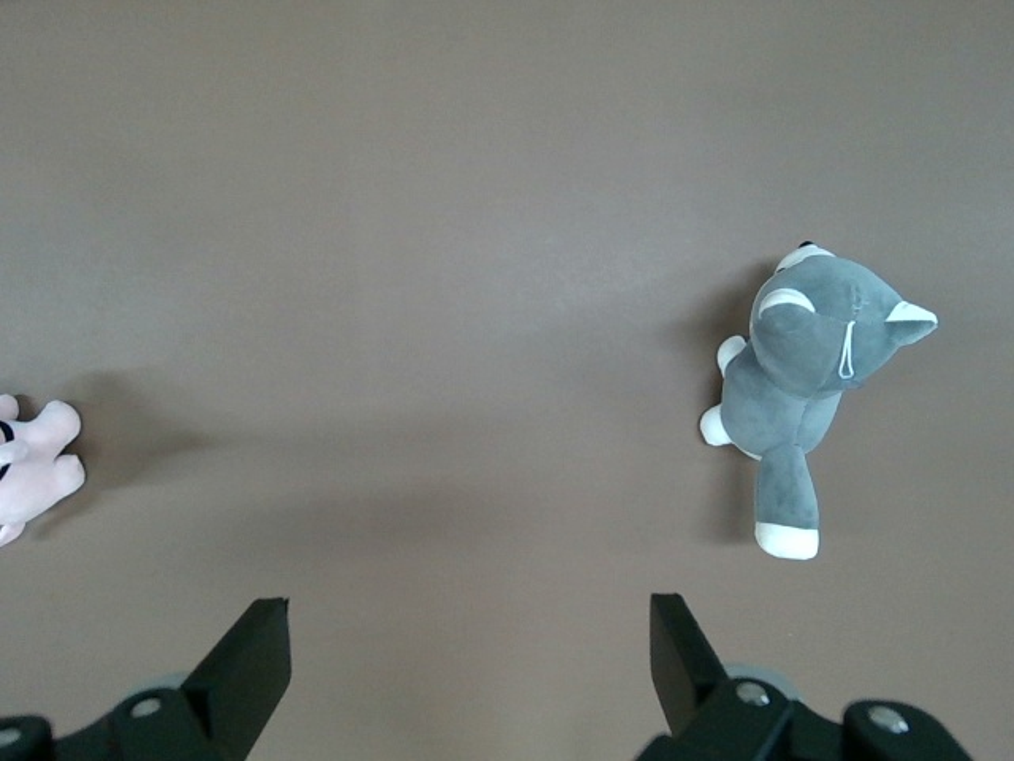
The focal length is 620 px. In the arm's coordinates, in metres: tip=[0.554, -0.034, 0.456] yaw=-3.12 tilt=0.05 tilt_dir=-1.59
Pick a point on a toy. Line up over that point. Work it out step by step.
Toy: at (829, 321)
Spot straight below the gripper: (495, 414)
Offset right in the picture ~ 0.263 m
Offset up in the picture ~ 0.085 m
Picture right, in the arm's axes = (cos(yaw), sin(yaw)) = (cos(-3.12), sin(-3.12)) = (-1.000, -0.022)
Picture up, in the arm's axes = (-sin(yaw), cos(yaw)) = (0.022, -1.000)
Move = offset right * picture right + offset up * picture up = 0.263 * (-1.000, -0.022) + 0.085 * (0.022, -1.000) = (-0.261, -0.091) m
Goal = tip + move = (0.554, -0.034) + (-0.261, -0.091) = (0.293, -0.125) m
Distance to move = sqrt((-0.261)**2 + (-0.091)**2) = 0.276 m
Already lined up (within 0.02 m)? 0.276 >= 0.02, so no
